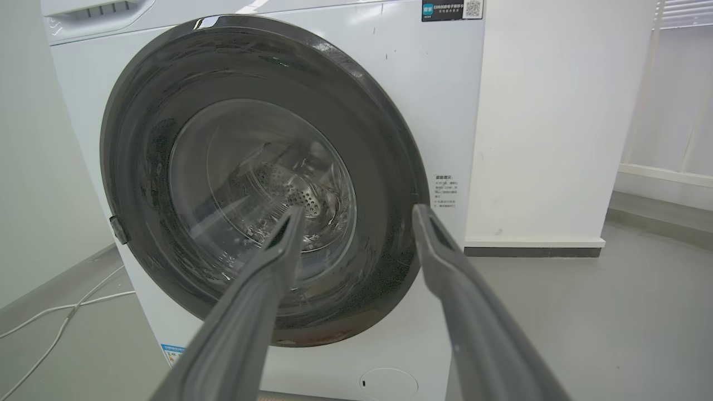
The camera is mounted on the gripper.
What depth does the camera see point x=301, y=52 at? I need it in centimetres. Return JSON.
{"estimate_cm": 30}

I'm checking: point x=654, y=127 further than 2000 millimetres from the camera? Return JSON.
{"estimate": false}

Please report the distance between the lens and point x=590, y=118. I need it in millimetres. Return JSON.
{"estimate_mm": 813}

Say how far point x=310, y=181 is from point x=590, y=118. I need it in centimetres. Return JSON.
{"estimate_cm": 90}

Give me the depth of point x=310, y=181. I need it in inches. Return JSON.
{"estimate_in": 18}

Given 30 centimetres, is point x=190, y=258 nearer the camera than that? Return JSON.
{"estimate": false}

